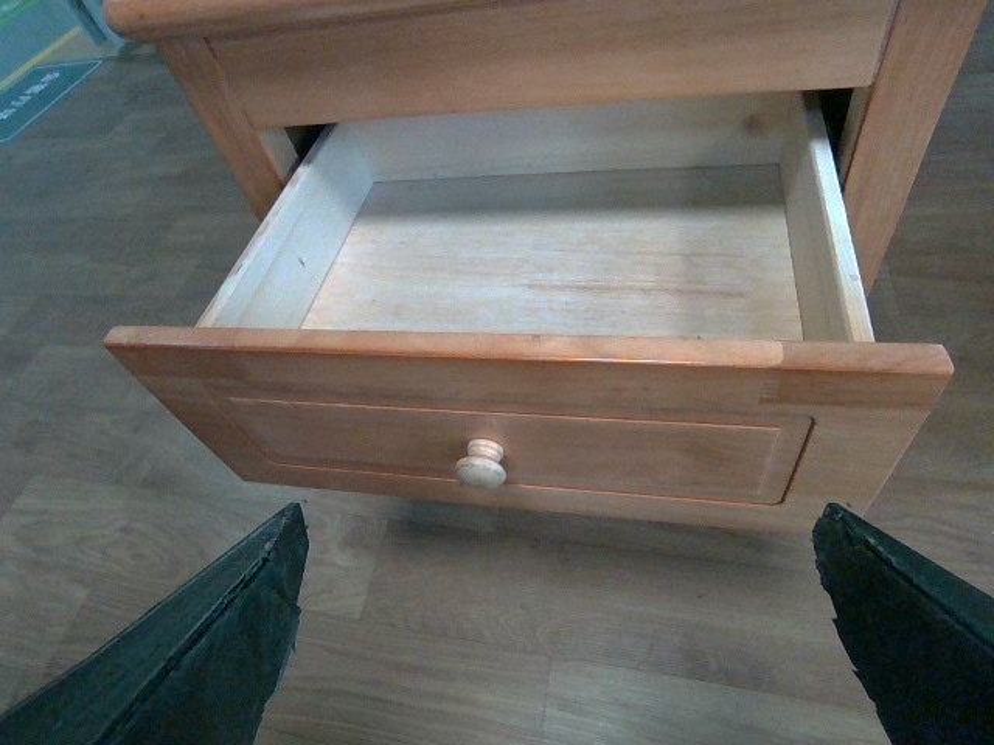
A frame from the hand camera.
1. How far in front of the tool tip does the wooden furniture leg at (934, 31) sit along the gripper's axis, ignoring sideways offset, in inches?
10.5in more.
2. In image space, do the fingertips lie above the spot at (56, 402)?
No.
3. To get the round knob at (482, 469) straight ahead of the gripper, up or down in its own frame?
It's down.
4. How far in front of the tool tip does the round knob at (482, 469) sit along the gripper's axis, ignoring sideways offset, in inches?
6.3in more.
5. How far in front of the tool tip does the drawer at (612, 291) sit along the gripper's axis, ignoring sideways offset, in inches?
12.3in more.
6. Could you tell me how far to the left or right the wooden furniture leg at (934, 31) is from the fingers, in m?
Close to 0.203m right.
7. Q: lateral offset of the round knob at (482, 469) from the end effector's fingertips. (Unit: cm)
Just about 1.6cm left.
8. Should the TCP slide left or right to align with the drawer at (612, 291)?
The answer is right.
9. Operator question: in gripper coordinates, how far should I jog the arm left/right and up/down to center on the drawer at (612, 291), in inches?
Shift 2.7in right and 3.4in down.
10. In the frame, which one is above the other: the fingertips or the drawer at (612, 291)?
In the frame, the drawer at (612, 291) is above the fingertips.
